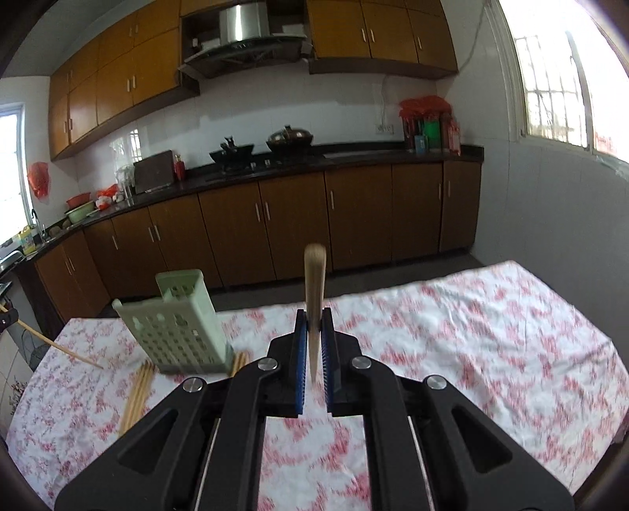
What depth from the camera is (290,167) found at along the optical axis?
1298mm

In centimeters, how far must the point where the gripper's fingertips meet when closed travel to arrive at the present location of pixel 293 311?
29.1

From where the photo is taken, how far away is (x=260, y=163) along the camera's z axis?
1433 mm

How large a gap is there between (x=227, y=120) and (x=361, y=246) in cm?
136.2

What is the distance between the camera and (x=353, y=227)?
4.747ft

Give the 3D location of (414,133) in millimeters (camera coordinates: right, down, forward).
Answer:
(771, -941, 1594)

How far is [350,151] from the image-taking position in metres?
1.741

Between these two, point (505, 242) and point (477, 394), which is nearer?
point (477, 394)

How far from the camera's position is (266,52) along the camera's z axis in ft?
3.741

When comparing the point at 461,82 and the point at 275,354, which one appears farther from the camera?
the point at 461,82

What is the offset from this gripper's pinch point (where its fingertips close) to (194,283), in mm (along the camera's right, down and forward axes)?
(-153, -1, 150)

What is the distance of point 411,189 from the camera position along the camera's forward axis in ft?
4.490

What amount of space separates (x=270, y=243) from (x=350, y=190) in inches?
22.11

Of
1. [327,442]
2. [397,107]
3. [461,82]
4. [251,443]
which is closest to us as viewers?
[251,443]

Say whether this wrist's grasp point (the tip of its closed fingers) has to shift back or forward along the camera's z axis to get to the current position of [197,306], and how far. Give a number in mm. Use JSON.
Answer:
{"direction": "forward", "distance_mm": 116}

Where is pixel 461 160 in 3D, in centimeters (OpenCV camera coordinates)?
(97.5, -62.7, 130.3)

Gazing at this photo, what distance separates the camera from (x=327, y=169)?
128.0cm

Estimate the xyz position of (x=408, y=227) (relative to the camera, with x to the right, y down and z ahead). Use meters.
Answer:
(0.607, -0.183, 1.481)

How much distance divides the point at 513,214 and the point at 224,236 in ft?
5.919

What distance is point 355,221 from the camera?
4.693 feet

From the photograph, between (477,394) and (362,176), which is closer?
(477,394)

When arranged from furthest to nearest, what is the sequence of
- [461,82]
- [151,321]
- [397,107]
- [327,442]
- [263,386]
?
1. [397,107]
2. [461,82]
3. [151,321]
4. [327,442]
5. [263,386]

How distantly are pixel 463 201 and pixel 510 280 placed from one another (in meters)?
1.266

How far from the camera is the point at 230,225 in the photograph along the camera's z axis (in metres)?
1.360

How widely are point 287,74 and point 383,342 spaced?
189.1cm

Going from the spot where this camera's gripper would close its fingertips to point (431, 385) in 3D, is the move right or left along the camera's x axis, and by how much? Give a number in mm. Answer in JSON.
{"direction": "right", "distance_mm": 37}

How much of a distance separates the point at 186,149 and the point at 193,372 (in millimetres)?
1855
